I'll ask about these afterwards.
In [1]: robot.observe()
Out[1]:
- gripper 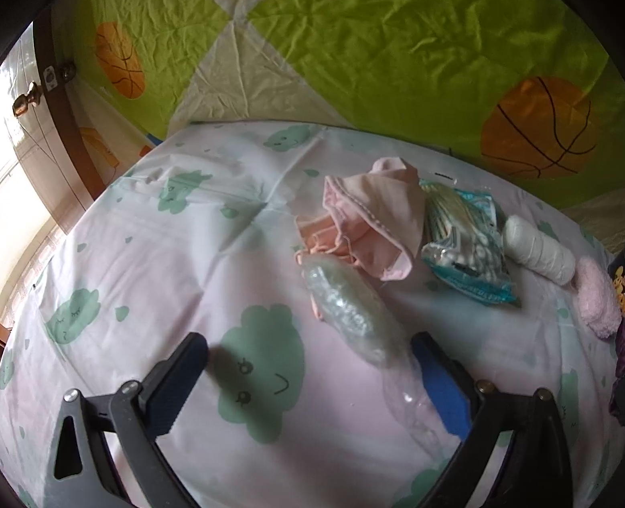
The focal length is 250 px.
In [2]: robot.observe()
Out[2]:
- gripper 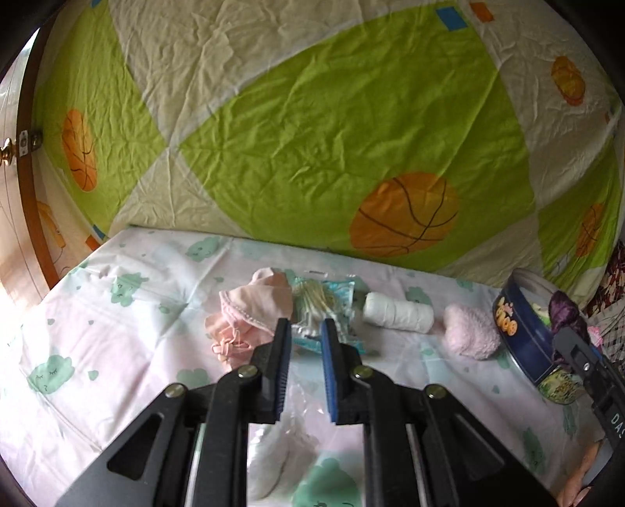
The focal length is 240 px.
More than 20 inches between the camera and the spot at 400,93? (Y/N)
N

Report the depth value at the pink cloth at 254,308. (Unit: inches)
8.0 inches

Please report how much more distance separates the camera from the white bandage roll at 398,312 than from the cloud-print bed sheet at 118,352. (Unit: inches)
3.0 inches

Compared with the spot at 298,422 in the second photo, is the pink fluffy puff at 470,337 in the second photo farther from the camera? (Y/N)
Y

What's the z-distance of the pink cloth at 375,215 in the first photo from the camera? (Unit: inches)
5.0 inches

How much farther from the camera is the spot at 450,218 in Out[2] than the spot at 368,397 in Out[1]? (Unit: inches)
7.3 inches

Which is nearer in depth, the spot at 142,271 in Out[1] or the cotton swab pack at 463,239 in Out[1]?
The cotton swab pack at 463,239 in Out[1]

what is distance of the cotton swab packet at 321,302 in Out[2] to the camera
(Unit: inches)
8.8 inches

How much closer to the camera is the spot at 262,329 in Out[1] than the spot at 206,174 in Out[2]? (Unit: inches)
6.0 inches

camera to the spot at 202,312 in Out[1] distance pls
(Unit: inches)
4.7 inches

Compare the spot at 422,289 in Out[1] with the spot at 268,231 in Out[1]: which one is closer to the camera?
The spot at 422,289 in Out[1]

